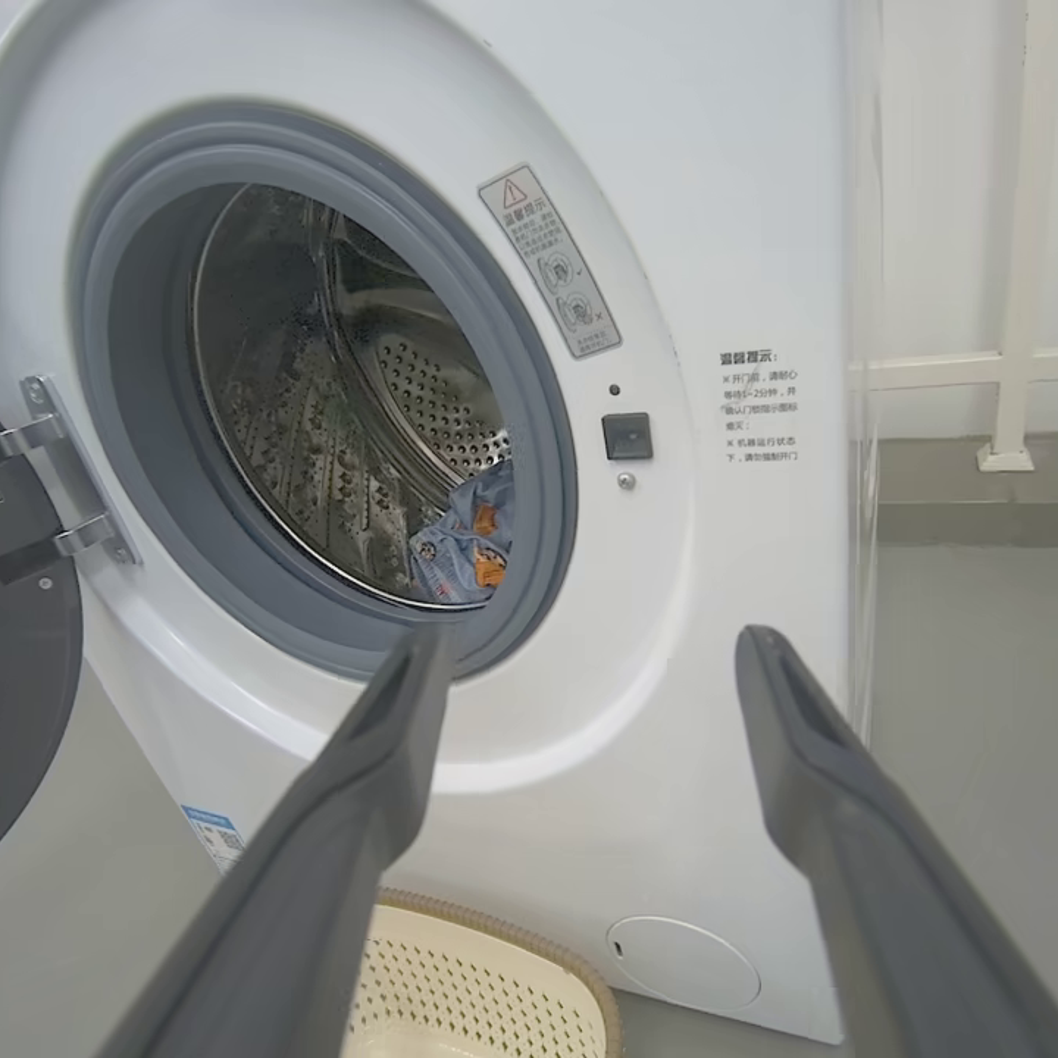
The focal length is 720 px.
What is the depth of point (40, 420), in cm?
44.3
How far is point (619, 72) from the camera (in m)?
0.241
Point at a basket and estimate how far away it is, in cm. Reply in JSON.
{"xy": [478, 989], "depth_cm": 48.8}
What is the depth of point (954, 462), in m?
1.047
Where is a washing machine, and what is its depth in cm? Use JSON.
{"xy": [354, 362], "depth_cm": 72.4}
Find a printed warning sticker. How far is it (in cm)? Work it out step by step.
Pixel: (517, 203)
Opposite edges: (502, 176), (604, 350)
Size in pixels = √((604 - 502)² + (350 - 176)²) = 202 px
Real size ≈ 8.0 cm
Depth = focal length × real size / size in pixels = 720 × 8.0 / 202 = 28.5 cm
